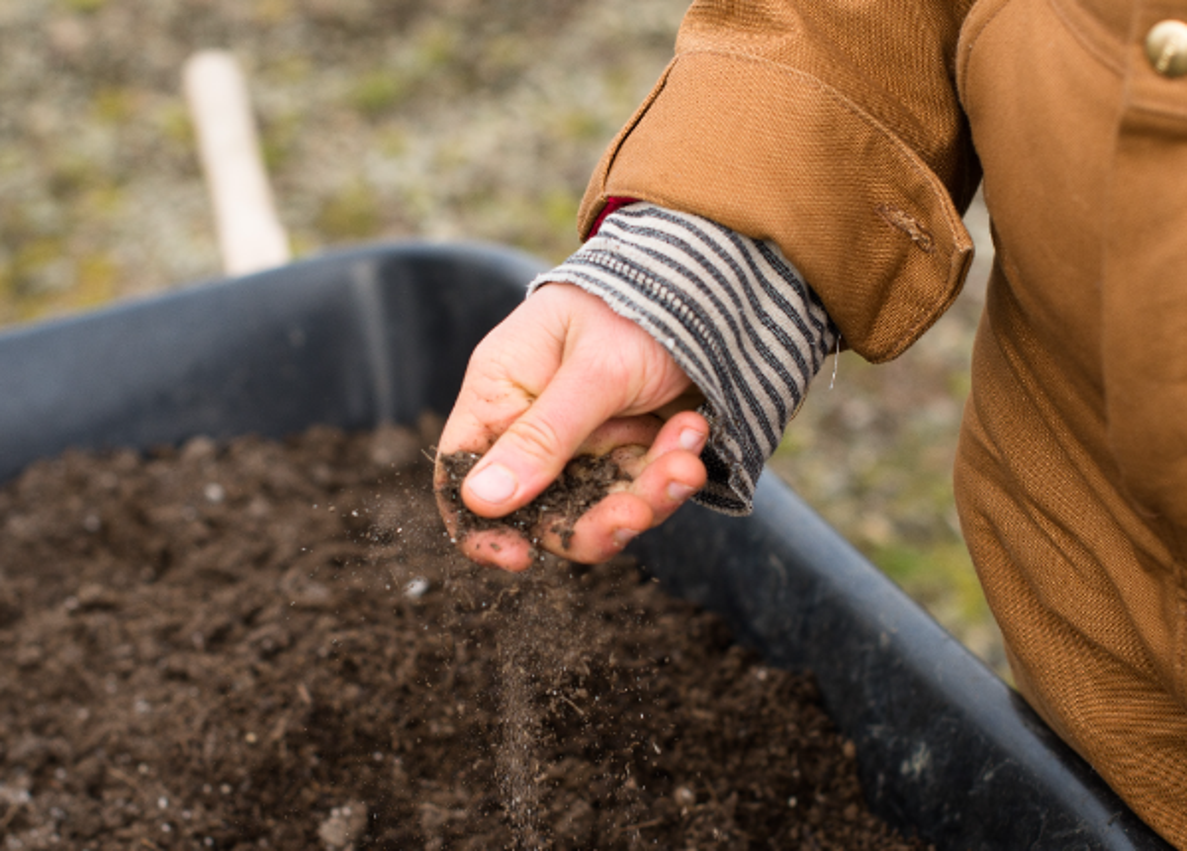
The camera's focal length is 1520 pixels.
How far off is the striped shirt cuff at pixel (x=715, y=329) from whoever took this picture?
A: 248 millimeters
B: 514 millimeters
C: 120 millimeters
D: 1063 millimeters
B: 514 millimeters
